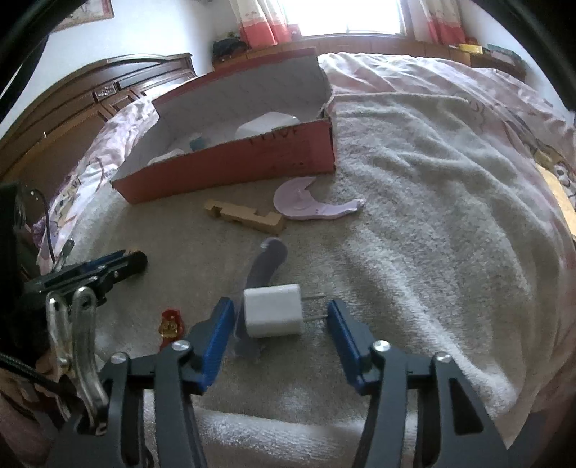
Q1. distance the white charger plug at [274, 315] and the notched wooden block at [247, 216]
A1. 86 mm

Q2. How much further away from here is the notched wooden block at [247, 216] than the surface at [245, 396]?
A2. 58 mm

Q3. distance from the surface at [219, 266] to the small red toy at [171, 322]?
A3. 54 mm

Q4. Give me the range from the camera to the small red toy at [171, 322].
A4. 130 mm

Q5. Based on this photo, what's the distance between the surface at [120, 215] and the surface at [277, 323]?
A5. 286 mm

